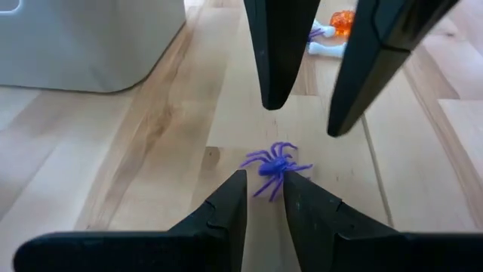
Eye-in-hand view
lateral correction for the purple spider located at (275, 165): Right by 0.5 cm
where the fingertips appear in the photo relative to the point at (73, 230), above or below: Above
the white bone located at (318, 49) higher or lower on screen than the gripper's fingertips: Higher
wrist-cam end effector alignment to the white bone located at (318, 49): Right by 4.4 cm / up by 5.5 cm
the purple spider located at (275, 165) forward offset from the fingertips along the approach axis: 1.1 cm
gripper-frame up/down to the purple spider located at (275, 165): Up by 0.2 cm
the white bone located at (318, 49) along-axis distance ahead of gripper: 9.2 cm
